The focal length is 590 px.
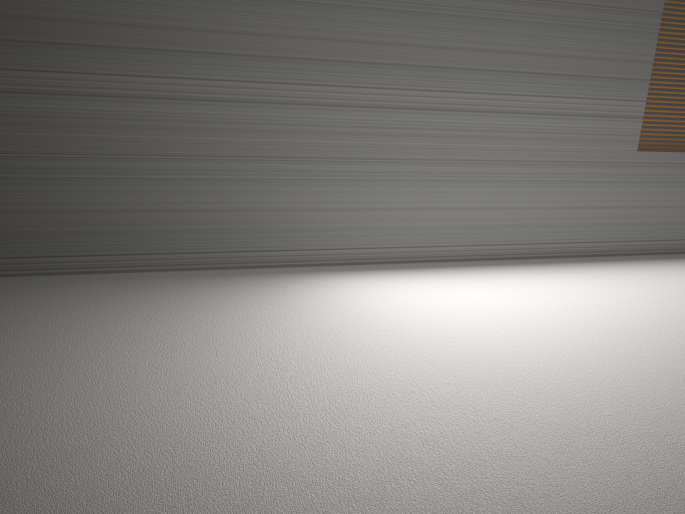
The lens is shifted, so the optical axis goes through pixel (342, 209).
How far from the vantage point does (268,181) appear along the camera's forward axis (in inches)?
119

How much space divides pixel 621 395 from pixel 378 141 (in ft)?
5.41

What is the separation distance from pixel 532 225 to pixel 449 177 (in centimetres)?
64

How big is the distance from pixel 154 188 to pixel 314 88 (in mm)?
925

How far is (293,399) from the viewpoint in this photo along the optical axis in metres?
1.95

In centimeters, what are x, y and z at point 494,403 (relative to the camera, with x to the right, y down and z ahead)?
(51, 65, 200)

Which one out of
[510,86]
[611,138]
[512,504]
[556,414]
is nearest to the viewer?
[512,504]

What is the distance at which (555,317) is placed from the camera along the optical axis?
273cm

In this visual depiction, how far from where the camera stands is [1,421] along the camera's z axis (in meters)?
1.74

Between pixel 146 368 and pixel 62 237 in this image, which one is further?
pixel 62 237

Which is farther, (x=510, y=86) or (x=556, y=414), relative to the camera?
(x=510, y=86)

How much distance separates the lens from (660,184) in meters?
3.67

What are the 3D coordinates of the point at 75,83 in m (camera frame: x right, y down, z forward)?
(-1.20, -0.57, 2.67)

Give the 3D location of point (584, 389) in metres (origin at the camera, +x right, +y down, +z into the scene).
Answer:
(0.87, 0.65, 2.12)

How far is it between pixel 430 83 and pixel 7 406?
7.70 ft

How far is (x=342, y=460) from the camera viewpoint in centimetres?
167

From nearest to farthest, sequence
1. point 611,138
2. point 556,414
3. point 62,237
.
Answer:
point 556,414 < point 62,237 < point 611,138

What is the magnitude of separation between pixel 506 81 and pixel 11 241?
263cm

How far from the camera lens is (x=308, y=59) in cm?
292

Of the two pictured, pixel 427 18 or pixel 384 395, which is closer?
pixel 384 395

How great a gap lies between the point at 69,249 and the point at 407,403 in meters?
1.83

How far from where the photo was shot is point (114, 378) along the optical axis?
2.01 metres

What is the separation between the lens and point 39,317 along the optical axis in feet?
7.93
